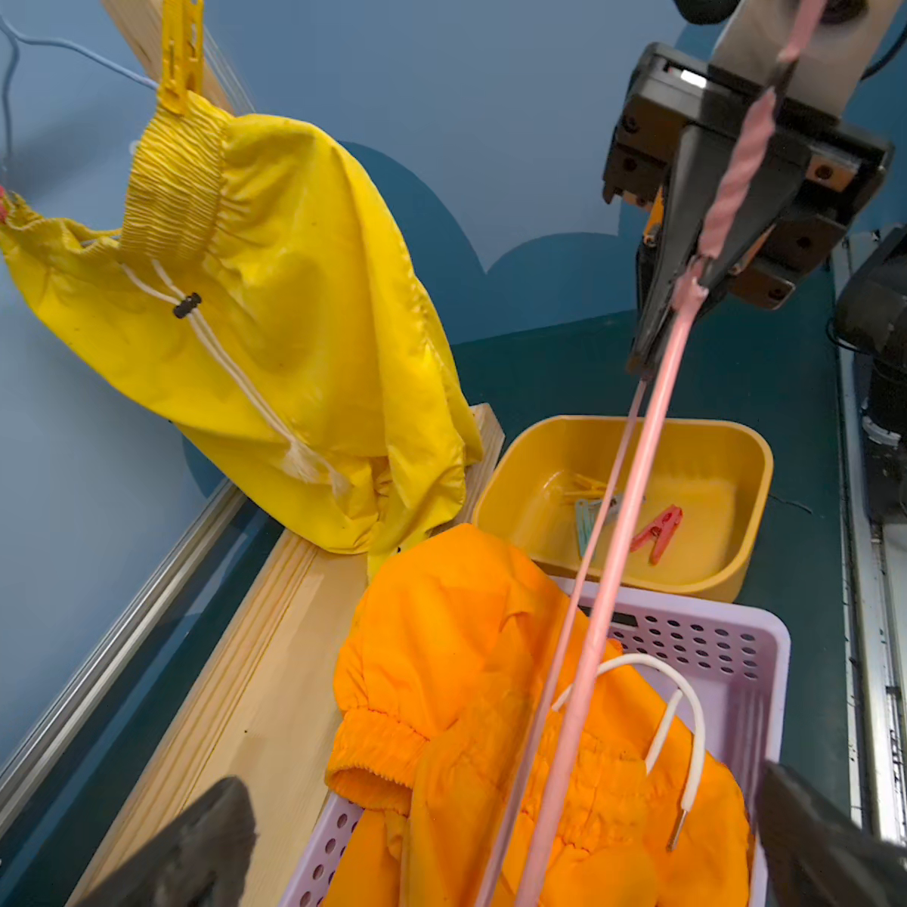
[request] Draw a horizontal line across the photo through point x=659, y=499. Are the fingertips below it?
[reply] Yes.
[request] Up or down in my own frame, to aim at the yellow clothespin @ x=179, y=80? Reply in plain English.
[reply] To point right at the yellow clothespin @ x=179, y=80, the image-frame shift for the gripper is up.
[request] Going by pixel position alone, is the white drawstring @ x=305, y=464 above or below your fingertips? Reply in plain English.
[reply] In the image, the white drawstring @ x=305, y=464 is above the fingertips.
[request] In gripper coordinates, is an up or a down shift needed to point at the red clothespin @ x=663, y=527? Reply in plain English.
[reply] To aim directly at the red clothespin @ x=663, y=527, the end effector must shift, in its own frame, down.
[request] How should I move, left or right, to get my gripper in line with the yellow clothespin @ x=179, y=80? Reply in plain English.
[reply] To line up with the yellow clothespin @ x=179, y=80, the gripper must shift left.
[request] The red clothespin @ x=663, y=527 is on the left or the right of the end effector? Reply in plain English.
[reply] In this image, the red clothespin @ x=663, y=527 sits on the gripper's right.
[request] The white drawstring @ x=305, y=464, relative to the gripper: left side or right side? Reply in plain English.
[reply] In the photo, the white drawstring @ x=305, y=464 is found to the left of the gripper.
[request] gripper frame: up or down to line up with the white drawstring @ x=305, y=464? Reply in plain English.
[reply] In the end effector's frame, pointing straight at the white drawstring @ x=305, y=464 requires the gripper to move down.
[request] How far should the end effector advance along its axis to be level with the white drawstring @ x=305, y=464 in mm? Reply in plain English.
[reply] Counting only the direction the gripper points, the white drawstring @ x=305, y=464 is ahead of the jaw tips by 381 millimetres.
